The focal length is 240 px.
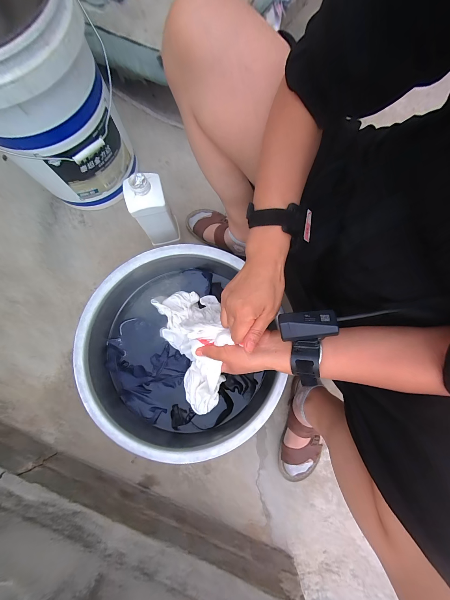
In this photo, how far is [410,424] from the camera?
10.56 inches

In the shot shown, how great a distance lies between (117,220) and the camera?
75.2 centimetres

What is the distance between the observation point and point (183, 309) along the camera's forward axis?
1.943 feet

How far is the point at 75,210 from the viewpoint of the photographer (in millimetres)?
752

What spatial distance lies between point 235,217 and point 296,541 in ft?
2.462

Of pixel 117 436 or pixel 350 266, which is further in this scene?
pixel 117 436

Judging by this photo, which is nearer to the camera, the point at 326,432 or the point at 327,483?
the point at 326,432

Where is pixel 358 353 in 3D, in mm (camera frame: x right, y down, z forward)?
(167, 67, 291)

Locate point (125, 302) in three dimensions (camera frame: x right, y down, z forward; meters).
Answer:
(-0.245, 0.010, 0.602)

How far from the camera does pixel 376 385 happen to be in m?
0.297

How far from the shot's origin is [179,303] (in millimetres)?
606

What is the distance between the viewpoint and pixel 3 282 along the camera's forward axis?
715 millimetres

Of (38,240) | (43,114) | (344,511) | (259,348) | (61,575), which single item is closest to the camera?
(259,348)

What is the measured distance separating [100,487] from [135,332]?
35.3 cm

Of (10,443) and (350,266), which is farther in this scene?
(10,443)

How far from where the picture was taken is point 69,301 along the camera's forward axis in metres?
0.687

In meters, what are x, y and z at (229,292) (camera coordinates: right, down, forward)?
(0.007, -0.008, 0.324)

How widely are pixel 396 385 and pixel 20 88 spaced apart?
710mm

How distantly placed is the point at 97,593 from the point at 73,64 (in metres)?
0.883

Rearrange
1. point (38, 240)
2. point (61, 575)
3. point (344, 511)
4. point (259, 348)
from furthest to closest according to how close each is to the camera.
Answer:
1. point (38, 240)
2. point (344, 511)
3. point (61, 575)
4. point (259, 348)

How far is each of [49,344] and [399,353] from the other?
792 mm

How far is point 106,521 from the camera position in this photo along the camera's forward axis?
458mm

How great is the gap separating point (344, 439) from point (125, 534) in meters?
0.450
